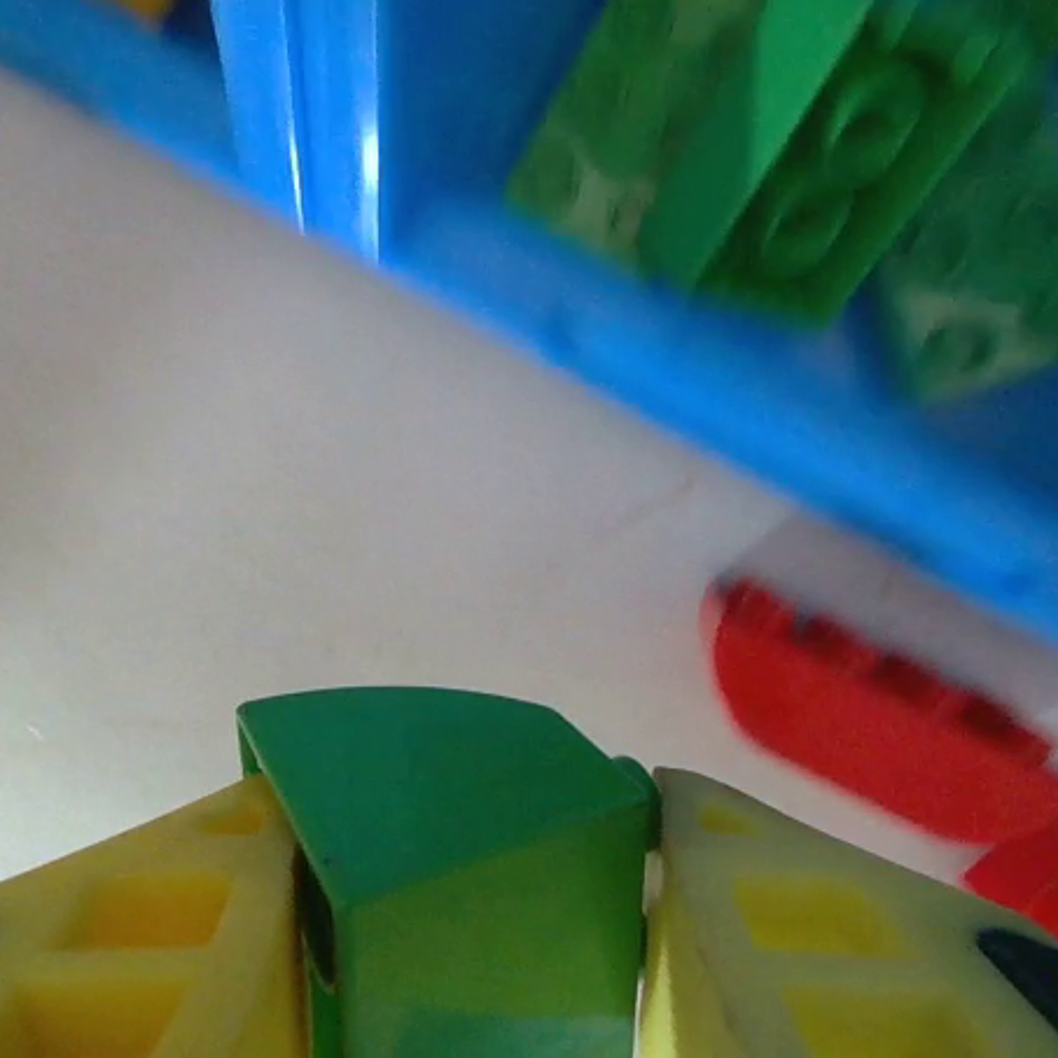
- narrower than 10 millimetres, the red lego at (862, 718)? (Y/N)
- N
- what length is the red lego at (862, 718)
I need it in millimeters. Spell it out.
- Sixty-two millimetres
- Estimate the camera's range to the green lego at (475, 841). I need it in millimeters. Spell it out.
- Seventy-four millimetres
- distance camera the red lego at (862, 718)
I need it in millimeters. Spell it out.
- One hundred fifty-three millimetres
